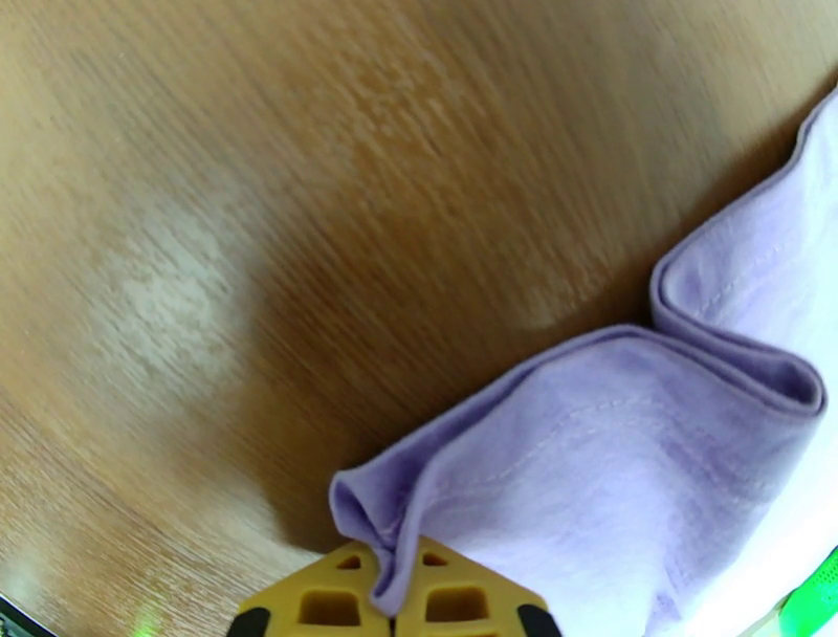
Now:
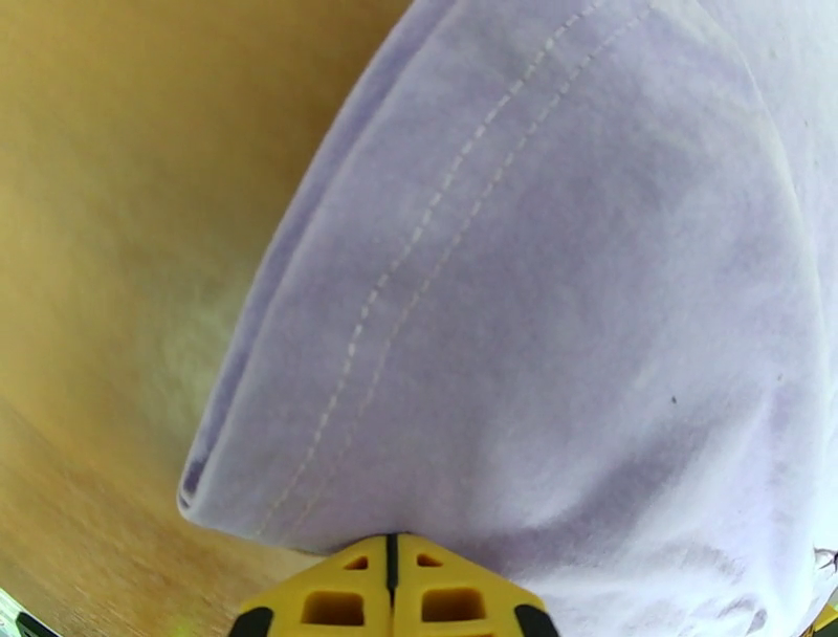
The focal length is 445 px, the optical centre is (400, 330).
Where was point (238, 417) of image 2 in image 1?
hidden
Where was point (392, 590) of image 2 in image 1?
on the gripper
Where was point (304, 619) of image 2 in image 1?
on the gripper
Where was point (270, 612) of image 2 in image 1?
on the gripper
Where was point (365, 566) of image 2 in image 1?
on the gripper
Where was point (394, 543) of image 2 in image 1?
on the gripper
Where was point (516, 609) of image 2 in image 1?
on the gripper
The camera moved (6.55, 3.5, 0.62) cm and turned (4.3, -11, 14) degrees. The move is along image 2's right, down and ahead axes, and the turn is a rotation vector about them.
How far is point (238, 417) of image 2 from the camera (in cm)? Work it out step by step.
Same point in image 1: hidden, so can't triangulate
Depth ≈ 7.5 cm
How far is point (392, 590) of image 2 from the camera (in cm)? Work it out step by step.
Same point in image 1: it moves with the camera, so can't triangulate
Depth ≈ 6.5 cm
